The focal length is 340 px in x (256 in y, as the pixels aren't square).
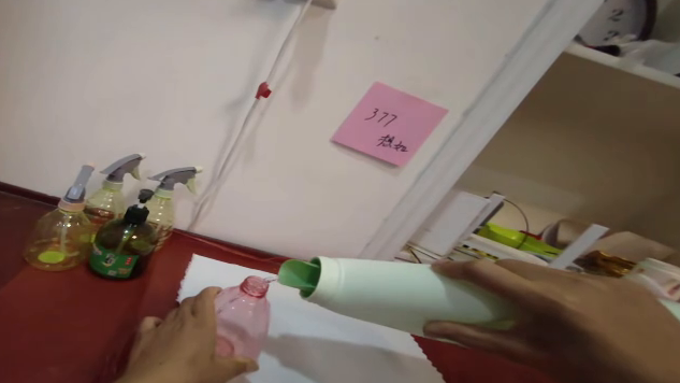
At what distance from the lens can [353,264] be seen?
1.103 feet

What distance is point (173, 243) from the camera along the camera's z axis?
1.728 ft

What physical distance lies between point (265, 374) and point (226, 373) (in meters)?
0.102

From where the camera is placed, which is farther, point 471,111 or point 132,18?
point 471,111

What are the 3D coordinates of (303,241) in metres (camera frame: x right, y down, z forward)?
(-0.073, 0.126, 0.657)

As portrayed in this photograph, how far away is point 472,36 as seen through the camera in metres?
0.595

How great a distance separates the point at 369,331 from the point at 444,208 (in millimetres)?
363

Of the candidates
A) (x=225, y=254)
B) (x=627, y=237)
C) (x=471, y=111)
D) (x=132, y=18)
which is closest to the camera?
(x=132, y=18)

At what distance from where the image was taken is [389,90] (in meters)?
0.596

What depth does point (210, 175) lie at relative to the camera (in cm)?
56.5

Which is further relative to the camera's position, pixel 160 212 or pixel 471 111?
pixel 471 111

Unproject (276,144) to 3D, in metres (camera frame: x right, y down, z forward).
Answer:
(-0.108, -0.107, 0.571)

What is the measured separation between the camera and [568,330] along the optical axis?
24.4 cm

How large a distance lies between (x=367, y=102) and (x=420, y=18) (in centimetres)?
16.6

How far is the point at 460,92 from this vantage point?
24.88 inches

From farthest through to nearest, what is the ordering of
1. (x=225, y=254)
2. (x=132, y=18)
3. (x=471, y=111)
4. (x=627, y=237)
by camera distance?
(x=627, y=237) > (x=471, y=111) > (x=225, y=254) > (x=132, y=18)

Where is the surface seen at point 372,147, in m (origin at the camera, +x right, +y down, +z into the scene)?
(0.046, -0.098, 0.623)

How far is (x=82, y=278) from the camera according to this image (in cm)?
37.5

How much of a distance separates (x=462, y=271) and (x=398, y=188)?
1.327 ft

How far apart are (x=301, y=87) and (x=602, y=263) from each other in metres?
1.154

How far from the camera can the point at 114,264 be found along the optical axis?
1.242 feet

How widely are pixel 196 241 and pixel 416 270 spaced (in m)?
0.405
